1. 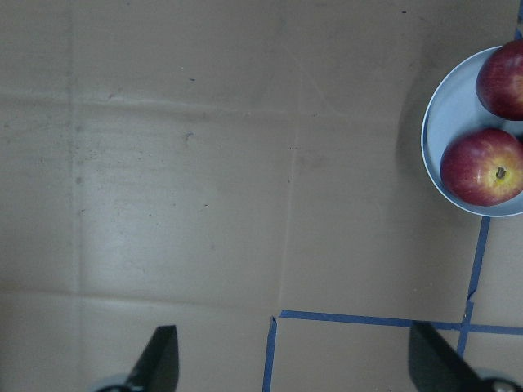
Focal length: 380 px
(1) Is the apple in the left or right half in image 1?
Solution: Right.
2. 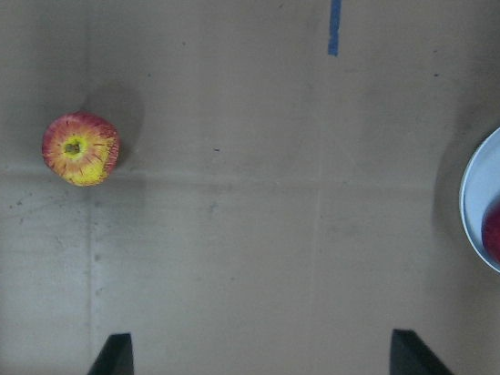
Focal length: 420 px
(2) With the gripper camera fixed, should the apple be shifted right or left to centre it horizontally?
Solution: Right.
